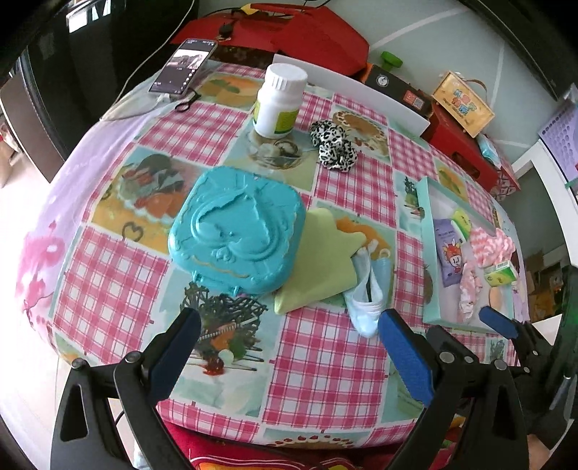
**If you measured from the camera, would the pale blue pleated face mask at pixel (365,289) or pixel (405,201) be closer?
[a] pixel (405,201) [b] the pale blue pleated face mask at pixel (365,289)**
[b] the pale blue pleated face mask at pixel (365,289)

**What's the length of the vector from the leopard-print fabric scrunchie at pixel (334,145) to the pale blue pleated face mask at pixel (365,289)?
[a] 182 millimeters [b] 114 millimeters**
[a] 182 millimeters

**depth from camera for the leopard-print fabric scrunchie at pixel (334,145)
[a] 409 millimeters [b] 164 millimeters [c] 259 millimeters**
[c] 259 millimeters

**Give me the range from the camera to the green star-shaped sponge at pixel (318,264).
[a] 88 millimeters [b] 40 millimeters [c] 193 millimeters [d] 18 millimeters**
[c] 193 millimeters

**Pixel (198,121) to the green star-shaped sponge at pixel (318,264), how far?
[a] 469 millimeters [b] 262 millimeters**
[b] 262 millimeters

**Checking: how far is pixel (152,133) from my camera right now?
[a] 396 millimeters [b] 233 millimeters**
[b] 233 millimeters

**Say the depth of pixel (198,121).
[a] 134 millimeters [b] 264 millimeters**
[b] 264 millimeters

